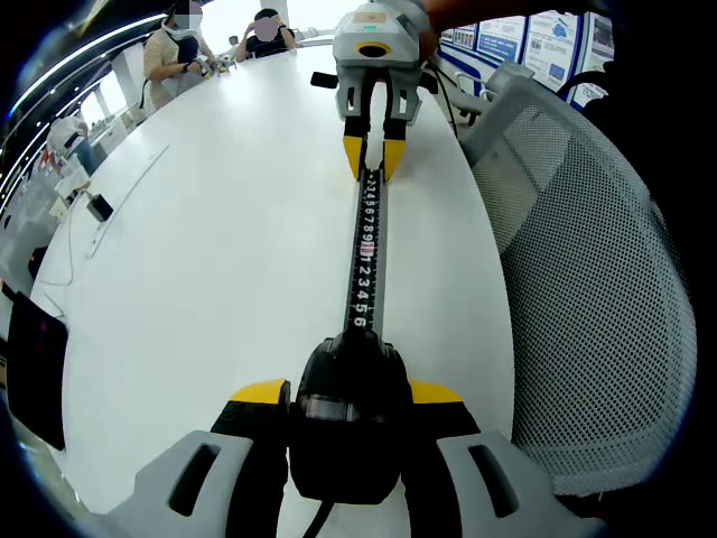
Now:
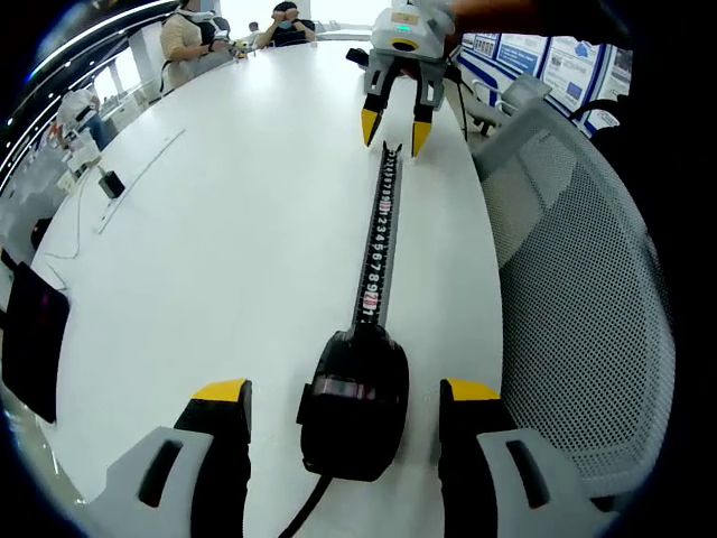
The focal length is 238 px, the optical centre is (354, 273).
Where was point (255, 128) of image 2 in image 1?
[239, 140]
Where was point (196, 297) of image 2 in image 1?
[190, 313]
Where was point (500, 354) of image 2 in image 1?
[509, 344]
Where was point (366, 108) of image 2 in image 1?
moved
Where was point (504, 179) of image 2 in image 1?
[494, 163]
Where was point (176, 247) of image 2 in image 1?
[168, 265]
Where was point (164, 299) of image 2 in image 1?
[159, 318]
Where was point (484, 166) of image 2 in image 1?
[473, 152]
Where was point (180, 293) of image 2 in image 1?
[175, 310]
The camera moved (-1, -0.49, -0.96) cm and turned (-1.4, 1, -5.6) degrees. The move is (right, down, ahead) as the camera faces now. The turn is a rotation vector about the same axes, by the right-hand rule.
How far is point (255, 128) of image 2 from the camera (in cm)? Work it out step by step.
In image 1: (239, 140)
Lens distortion: too large to triangulate
Estimated depth ≈ 34.1 cm
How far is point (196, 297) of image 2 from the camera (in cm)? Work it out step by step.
In image 1: (190, 313)
Lens distortion: too large to triangulate
Estimated depth ≈ 19.4 cm
